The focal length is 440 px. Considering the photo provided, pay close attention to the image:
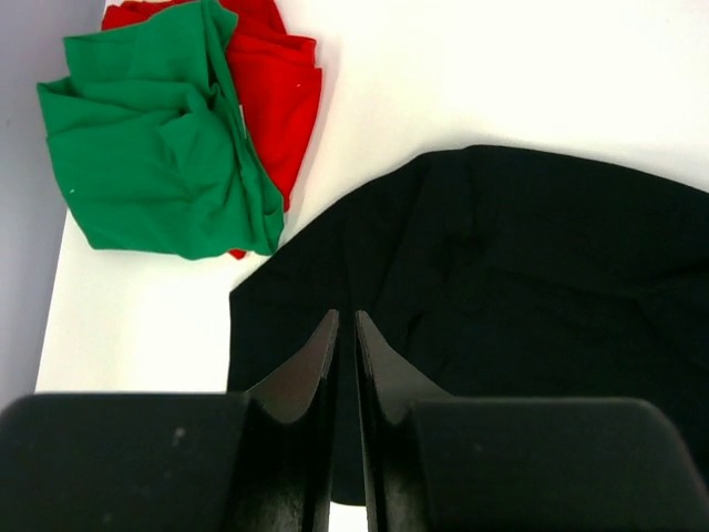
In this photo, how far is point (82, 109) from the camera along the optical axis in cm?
38.7

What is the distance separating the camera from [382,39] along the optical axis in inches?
16.15

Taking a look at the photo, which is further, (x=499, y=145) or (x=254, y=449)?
(x=499, y=145)

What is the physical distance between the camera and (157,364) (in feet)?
1.57

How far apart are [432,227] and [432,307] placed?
0.245 feet

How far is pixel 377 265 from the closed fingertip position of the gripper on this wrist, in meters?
0.27

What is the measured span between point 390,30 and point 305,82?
0.330ft

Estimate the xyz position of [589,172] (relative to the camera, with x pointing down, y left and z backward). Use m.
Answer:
(-0.085, -0.208, -0.383)

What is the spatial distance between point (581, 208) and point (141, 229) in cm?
41.2

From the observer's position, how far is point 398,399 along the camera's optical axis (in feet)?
0.25

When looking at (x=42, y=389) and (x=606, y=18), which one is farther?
(x=42, y=389)

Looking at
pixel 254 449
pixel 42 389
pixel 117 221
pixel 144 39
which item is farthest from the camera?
pixel 42 389

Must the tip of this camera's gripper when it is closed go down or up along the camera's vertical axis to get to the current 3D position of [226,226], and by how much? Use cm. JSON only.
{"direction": "up", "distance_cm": 5.6}

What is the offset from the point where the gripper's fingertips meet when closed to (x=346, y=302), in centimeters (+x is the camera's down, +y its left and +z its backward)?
(1.5, 0.6, -28.2)

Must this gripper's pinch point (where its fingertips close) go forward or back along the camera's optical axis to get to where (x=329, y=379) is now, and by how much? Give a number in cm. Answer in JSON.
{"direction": "back", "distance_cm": 5.5}

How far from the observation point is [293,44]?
1.296 ft

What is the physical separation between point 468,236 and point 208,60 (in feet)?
0.89

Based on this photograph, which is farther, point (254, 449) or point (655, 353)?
point (655, 353)

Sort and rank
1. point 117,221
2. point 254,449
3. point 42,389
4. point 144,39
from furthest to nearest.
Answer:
point 42,389 → point 117,221 → point 144,39 → point 254,449

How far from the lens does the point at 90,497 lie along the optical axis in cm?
3.0

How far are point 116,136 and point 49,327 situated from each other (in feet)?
0.85

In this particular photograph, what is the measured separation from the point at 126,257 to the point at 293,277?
19.2 centimetres

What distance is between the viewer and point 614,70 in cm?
38.1

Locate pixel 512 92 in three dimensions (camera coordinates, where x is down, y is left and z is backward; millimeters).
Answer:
(-161, -144, -396)

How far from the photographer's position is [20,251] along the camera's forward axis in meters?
0.47

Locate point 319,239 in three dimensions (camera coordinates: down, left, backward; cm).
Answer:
(-2.8, 3.5, -43.0)

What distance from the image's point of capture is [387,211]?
0.41 metres
